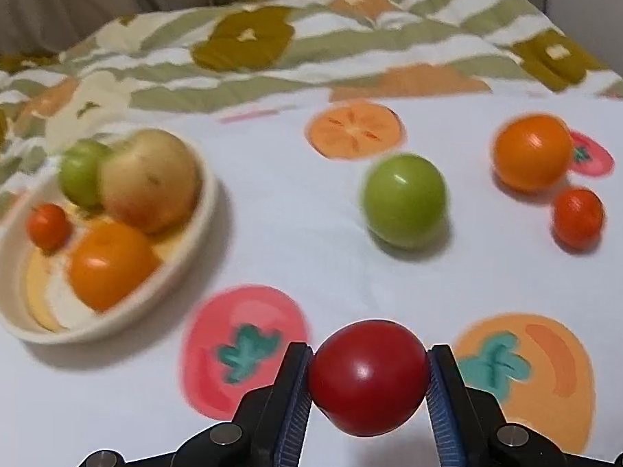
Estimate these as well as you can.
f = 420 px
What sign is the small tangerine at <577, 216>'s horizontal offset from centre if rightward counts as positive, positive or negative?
positive

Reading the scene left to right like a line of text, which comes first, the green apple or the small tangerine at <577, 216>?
the green apple

